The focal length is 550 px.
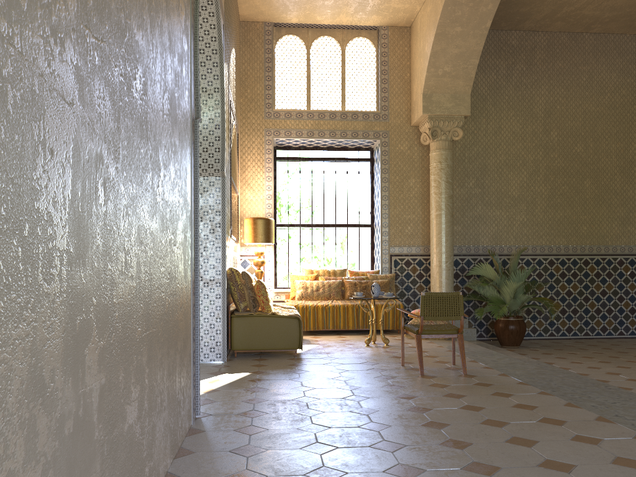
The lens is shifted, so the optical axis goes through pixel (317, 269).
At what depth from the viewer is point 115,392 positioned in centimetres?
280

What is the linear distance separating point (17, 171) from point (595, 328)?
52.1 ft

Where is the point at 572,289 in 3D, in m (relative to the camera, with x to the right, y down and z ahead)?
(6.91, 0.54, 14.94)

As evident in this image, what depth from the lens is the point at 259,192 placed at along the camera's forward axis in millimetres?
14234

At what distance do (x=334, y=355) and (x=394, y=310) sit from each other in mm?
3676

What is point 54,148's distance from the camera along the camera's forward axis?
2.02m

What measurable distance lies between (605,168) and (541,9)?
180 inches

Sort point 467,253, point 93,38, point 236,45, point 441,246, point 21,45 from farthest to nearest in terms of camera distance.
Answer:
1. point 467,253
2. point 441,246
3. point 236,45
4. point 93,38
5. point 21,45

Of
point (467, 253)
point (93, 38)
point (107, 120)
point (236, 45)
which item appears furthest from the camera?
point (467, 253)

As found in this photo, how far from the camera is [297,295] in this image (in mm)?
13553

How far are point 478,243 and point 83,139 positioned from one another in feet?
44.2

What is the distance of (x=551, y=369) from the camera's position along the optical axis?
939 centimetres

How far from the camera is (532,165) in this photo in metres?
14.9

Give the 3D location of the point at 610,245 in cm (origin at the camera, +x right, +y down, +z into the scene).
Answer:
(800, -64, 1502)

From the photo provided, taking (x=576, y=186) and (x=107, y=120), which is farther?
(x=576, y=186)

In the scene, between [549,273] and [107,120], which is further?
[549,273]

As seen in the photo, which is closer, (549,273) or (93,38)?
(93,38)

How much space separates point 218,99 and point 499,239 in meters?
8.84

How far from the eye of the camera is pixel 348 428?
530 centimetres

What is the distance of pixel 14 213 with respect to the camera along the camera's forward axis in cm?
170

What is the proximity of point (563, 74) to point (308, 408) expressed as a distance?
13.1 m

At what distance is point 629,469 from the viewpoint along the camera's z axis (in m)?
4.17

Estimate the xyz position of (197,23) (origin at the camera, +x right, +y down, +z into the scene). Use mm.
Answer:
(-1269, -2577, 5778)
